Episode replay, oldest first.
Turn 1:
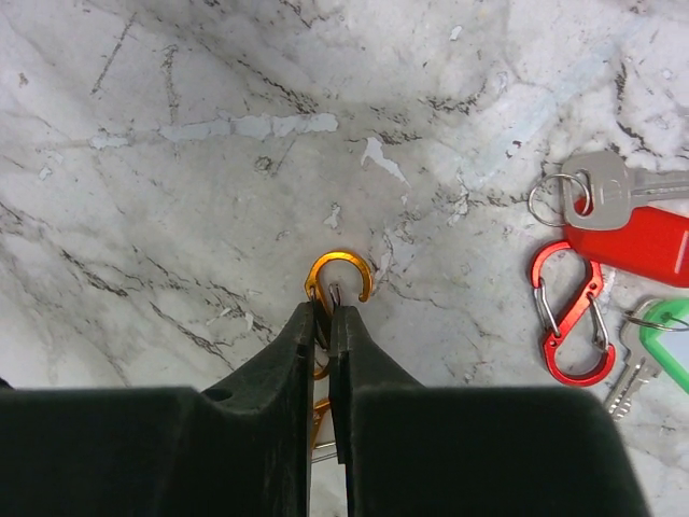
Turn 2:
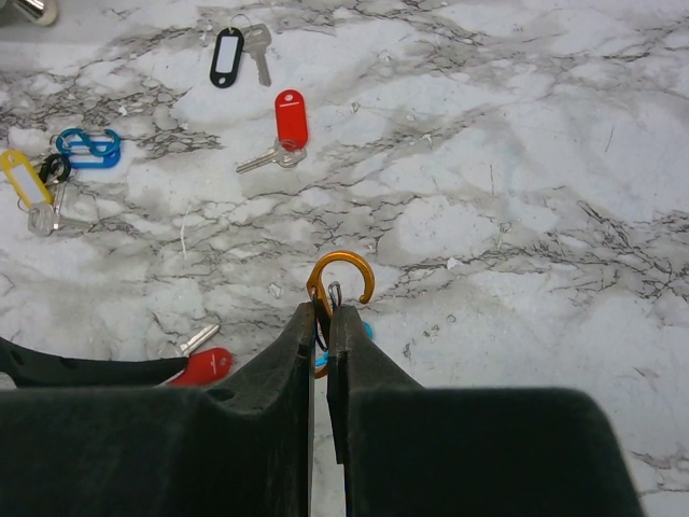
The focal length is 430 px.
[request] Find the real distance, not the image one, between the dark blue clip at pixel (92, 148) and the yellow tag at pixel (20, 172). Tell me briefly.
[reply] approx 5.4 centimetres
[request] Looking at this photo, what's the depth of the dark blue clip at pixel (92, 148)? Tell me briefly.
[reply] Estimated at 32.3 centimetres.
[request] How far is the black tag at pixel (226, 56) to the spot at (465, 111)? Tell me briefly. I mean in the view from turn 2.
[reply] Roughly 18.7 centimetres.
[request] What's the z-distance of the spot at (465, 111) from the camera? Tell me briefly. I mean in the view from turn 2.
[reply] It's about 30.0 centimetres away.
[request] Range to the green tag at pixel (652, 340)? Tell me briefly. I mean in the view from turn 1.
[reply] 14.0 centimetres.
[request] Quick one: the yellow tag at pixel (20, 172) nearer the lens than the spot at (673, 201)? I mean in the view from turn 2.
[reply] No.
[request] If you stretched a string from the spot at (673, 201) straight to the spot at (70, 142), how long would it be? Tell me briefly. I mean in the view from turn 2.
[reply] Close to 44.0 centimetres.
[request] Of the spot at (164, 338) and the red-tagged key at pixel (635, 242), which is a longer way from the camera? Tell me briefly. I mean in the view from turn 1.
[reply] The spot at (164, 338) is more distant.
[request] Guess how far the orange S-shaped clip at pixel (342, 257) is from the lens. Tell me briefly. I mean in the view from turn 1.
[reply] 14.9 centimetres from the camera.
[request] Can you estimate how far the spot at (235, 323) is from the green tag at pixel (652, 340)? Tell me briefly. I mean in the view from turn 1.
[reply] The distance is about 14.6 centimetres.
